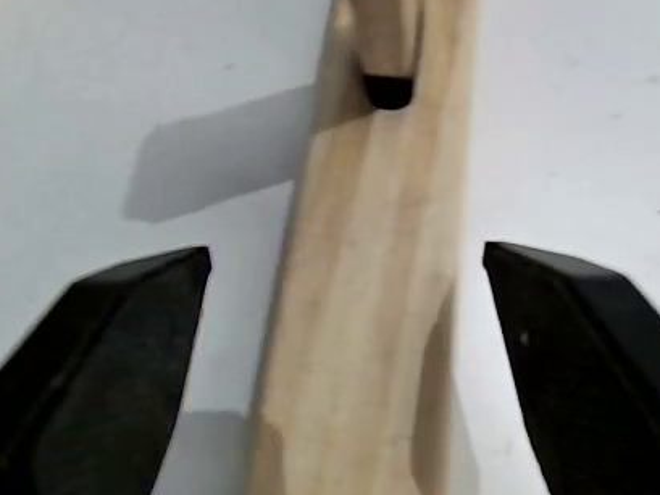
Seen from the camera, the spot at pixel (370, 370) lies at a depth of 10 cm.
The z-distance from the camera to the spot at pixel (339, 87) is 13 cm.
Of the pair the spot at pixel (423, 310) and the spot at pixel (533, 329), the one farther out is the spot at pixel (423, 310).
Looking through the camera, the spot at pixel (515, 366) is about 9 cm away.
